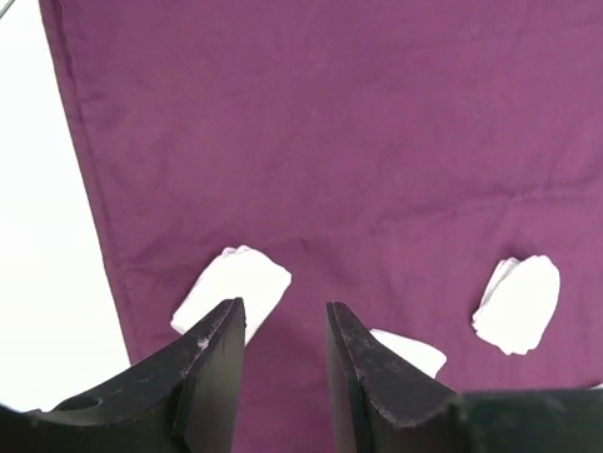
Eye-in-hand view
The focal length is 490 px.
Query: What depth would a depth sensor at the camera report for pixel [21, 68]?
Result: 29.9 cm
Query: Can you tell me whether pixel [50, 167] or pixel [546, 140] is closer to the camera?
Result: pixel [50, 167]
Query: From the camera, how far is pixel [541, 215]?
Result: 39.5 cm
